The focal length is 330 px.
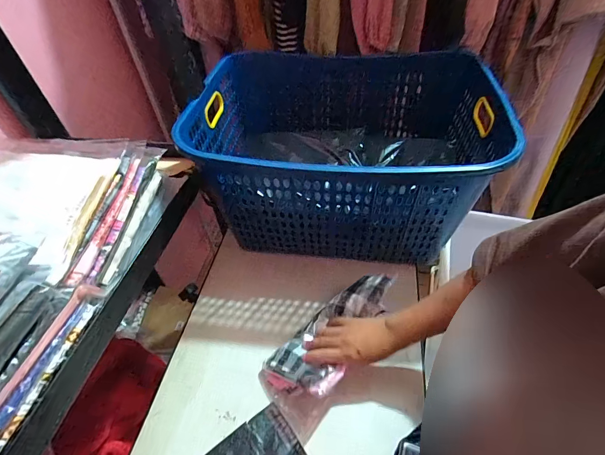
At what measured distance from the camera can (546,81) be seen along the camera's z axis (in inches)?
29.89

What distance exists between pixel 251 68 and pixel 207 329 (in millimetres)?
580

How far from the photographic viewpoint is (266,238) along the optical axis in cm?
69.6

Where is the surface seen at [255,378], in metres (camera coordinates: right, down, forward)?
(-0.081, 0.263, 0.586)

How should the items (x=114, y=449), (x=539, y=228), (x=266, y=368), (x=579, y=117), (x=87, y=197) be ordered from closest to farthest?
1. (x=539, y=228)
2. (x=87, y=197)
3. (x=266, y=368)
4. (x=114, y=449)
5. (x=579, y=117)

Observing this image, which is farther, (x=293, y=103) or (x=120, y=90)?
(x=120, y=90)

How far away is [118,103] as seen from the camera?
1.04 m

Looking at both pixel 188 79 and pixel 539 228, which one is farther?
pixel 188 79

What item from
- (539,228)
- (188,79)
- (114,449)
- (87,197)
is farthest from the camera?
(188,79)

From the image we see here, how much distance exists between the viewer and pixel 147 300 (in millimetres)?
1164

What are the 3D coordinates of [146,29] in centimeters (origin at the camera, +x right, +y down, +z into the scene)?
(-41.5, -52.4, 88.9)

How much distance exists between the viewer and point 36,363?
14.78 inches

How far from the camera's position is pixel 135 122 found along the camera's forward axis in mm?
1109

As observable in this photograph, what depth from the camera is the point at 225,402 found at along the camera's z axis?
0.56m

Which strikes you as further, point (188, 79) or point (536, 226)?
point (188, 79)

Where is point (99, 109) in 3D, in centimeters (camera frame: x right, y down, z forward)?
(-62.1, -36.0, 102.4)

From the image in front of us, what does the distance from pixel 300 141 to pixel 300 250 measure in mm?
234

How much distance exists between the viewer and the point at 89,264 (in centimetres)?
45.1

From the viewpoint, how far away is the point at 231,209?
63.5cm

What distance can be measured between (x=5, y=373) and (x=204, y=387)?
0.30 metres

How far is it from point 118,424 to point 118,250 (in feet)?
1.60

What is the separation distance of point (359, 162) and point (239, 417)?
51.9 cm

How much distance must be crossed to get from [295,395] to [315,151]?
18.14 inches
